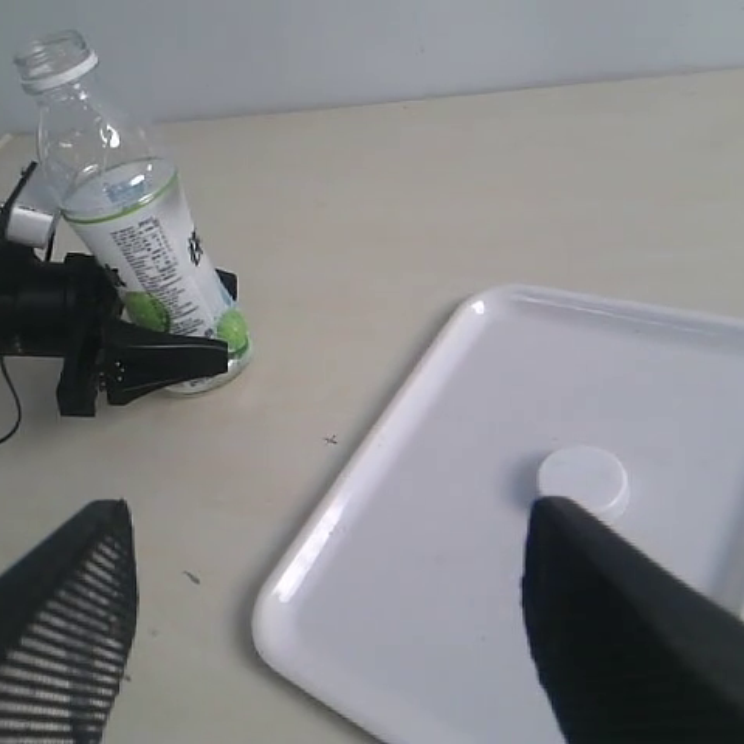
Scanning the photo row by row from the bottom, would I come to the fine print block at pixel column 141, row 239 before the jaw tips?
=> no
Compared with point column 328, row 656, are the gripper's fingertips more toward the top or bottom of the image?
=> top
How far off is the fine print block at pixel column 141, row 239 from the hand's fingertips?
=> 32.1cm
